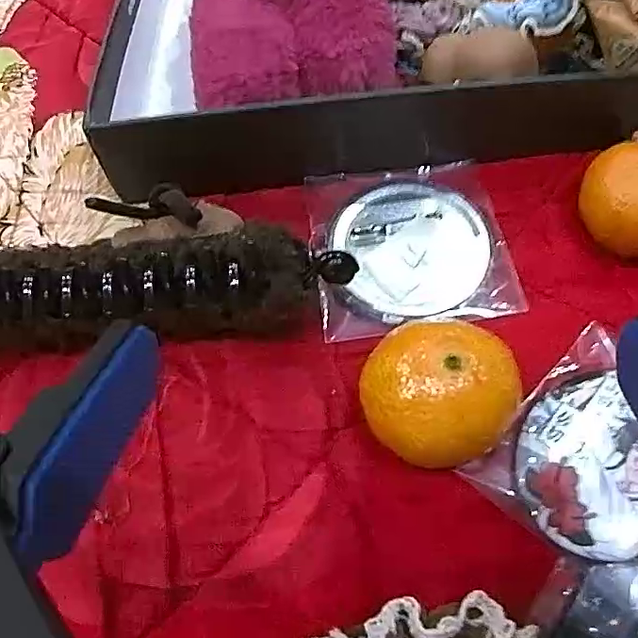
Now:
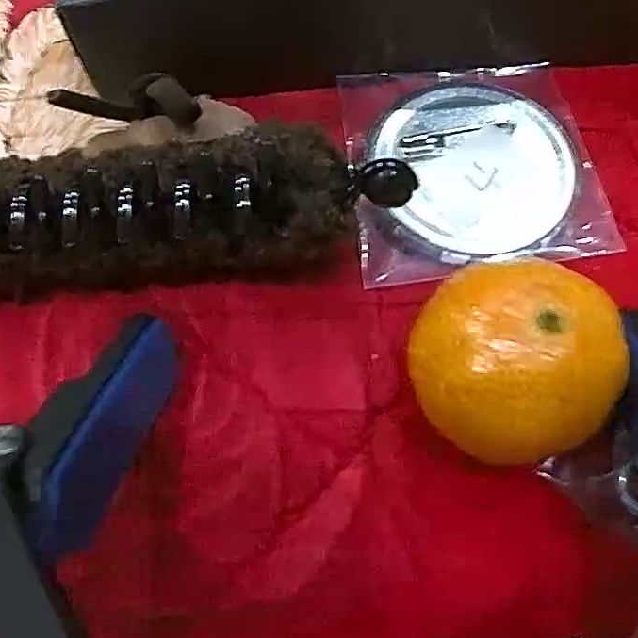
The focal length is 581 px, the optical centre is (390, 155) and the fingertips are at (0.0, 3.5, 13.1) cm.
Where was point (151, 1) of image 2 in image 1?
[156, 126]
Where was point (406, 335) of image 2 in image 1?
[357, 375]
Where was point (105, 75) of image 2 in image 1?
[123, 182]
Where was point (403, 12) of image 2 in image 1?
[353, 128]
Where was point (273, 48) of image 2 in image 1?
[253, 158]
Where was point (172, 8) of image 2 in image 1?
[174, 131]
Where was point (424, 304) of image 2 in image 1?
[369, 353]
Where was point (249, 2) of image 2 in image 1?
[233, 126]
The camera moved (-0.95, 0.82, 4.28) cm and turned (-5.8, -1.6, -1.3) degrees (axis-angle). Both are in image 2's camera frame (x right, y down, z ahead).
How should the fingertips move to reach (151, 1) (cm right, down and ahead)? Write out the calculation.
Same point in image 1: (156, 126)
Lens distortion: too large to triangulate
Depth by eye ≈ 12.3 cm
Right of the camera ≈ -5.5 cm
Down from the camera ≈ -3.6 cm
From the fingertips = (right, down, depth) − fingertips = (-5.5, -3.6, 12.3) − (0.0, 3.5, 13.1) = (-5.5, -7.1, -0.8) cm
Between the fingers? no
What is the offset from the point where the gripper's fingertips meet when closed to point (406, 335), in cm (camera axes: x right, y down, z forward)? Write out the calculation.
Same point in image 1: (357, 375)
Lens distortion: too large to triangulate
Depth by eye ≈ 11.4 cm
Right of the camera ≈ 0.3 cm
Down from the camera ≈ 3.7 cm
From the fingertips = (right, down, depth) − fingertips = (0.3, 3.7, 11.4) − (0.0, 3.5, 13.1) = (0.3, 0.2, -1.7) cm
Between the fingers? yes
